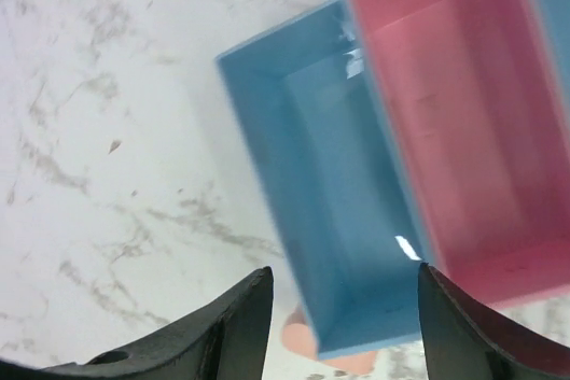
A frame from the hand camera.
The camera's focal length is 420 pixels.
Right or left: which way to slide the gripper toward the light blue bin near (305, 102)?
left

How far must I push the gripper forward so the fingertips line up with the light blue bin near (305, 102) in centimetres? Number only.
15.7

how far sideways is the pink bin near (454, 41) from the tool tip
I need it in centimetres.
right 6.5

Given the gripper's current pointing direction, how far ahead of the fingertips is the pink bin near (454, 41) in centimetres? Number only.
16.3

